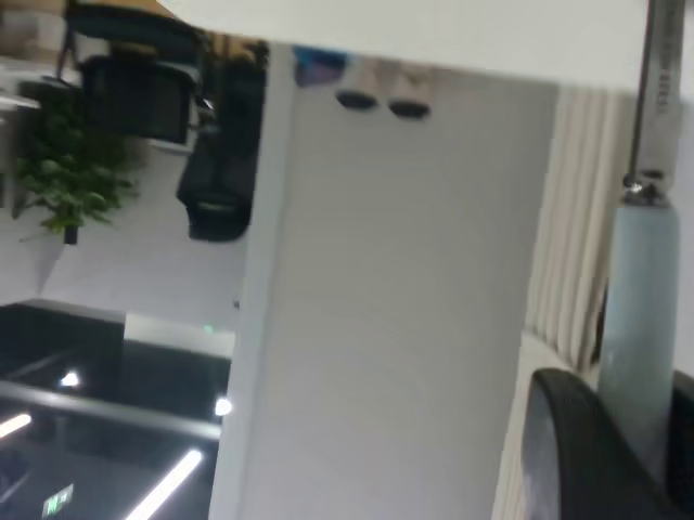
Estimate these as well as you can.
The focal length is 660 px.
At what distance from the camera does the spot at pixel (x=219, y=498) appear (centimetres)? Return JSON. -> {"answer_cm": 121}
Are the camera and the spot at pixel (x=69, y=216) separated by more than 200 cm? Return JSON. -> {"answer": true}
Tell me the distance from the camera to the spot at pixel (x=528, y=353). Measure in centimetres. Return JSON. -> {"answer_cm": 107}
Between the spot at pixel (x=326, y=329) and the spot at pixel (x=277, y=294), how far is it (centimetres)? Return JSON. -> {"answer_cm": 11}
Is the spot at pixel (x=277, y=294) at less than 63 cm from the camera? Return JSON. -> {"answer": false}
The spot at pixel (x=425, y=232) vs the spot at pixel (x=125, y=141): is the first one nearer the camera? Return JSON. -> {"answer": true}
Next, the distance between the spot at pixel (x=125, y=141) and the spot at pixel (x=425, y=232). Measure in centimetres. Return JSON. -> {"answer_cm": 272}
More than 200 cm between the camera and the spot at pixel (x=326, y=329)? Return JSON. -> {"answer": false}
